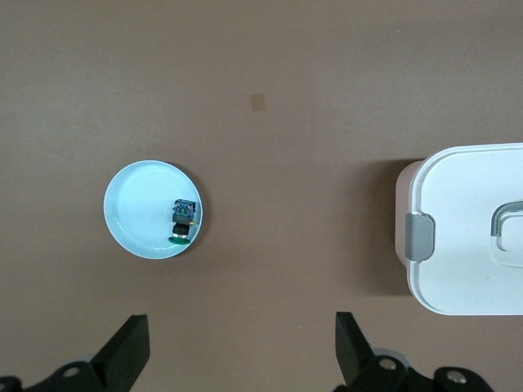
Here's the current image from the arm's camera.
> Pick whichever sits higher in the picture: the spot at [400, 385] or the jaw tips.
In the picture, the jaw tips appear higher than the spot at [400, 385].
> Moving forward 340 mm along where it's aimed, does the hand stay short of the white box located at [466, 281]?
No
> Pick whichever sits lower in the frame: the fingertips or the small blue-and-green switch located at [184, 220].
The fingertips are lower in the frame.
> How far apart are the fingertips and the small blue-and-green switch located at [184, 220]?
My estimate: 16.8 in.
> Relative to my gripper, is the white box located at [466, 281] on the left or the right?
I'd say right.
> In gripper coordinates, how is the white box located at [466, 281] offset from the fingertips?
Move the gripper 11.3 in right, 2.9 in down and 10.3 in forward.
